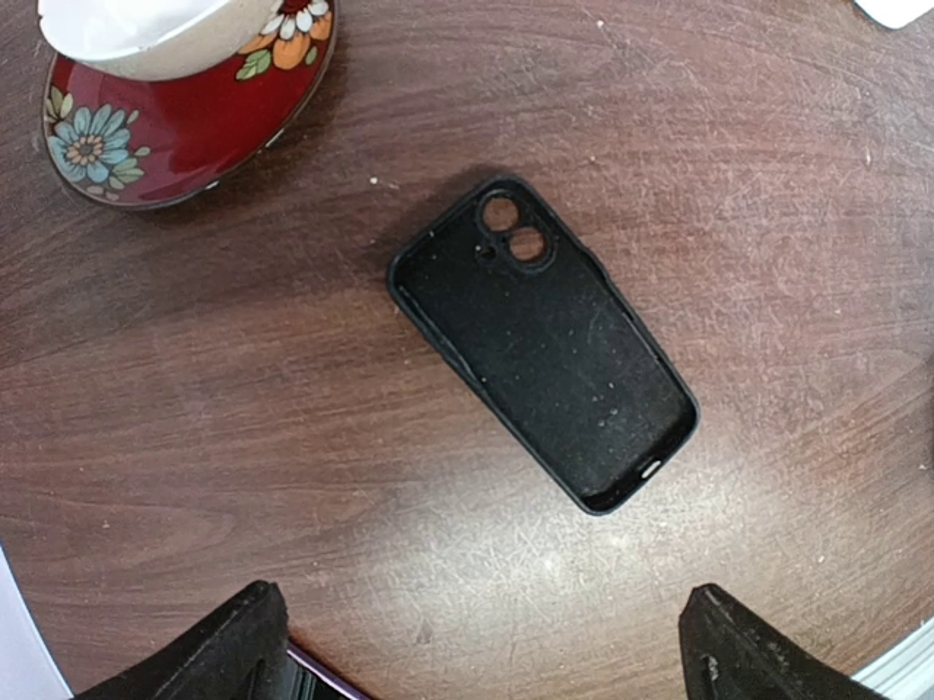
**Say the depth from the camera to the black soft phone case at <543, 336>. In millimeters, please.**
It's 213 millimeters away.

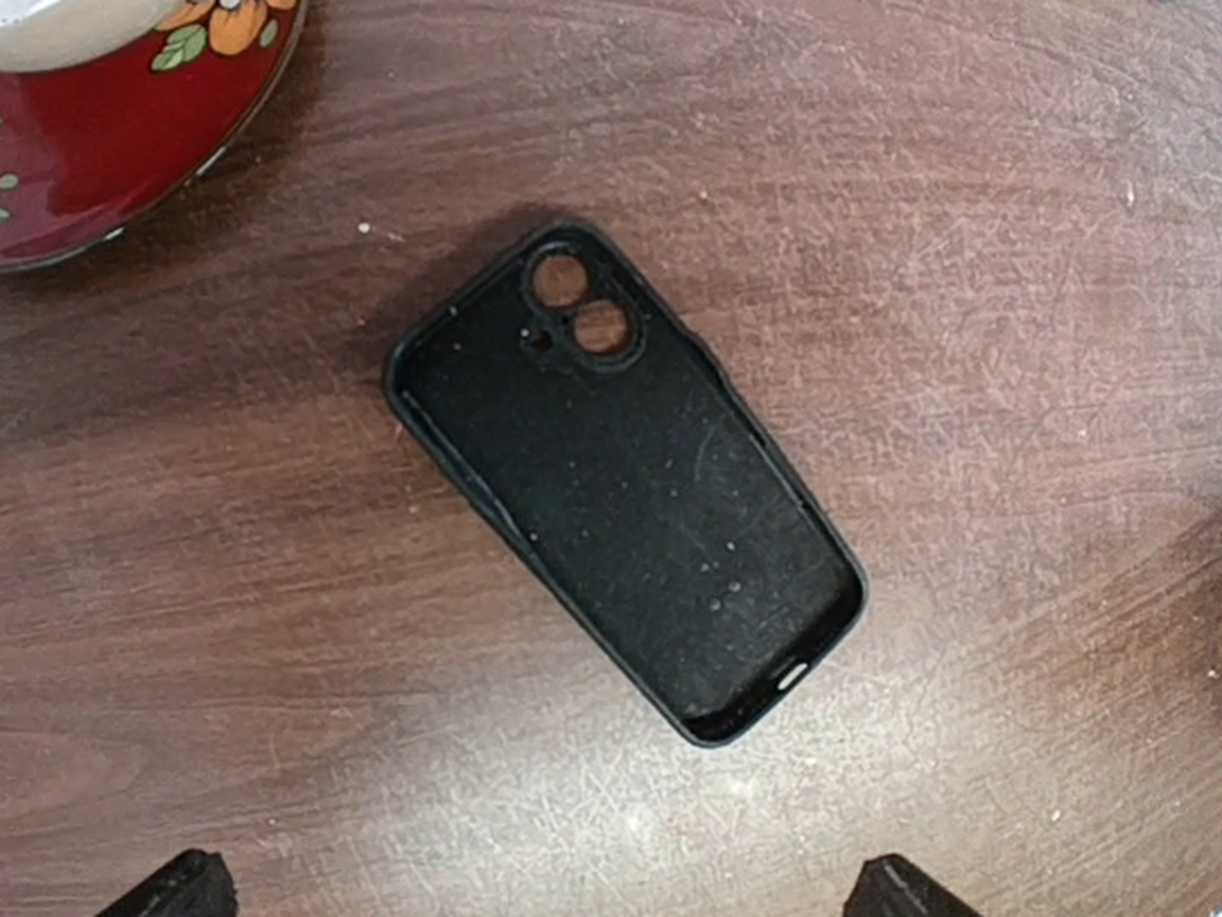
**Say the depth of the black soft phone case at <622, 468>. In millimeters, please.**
It's 213 millimeters away.

